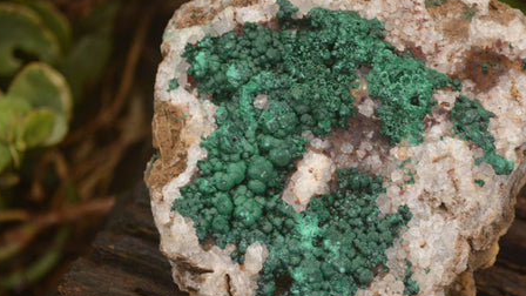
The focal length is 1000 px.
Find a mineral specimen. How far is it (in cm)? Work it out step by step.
Location: (343, 145)
Endpoints: (177, 282), (508, 7)
Size in the image = √((508 − 177)² + (282 − 7)²) = 430 px
Physical size ≈ 11.0 cm
Depth = focal length × physical size / size in the image = 1000 × 11.0 / 430 = 25.6 cm
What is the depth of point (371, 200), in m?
0.254
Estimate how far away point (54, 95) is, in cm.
32.5
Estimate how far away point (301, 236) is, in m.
0.251
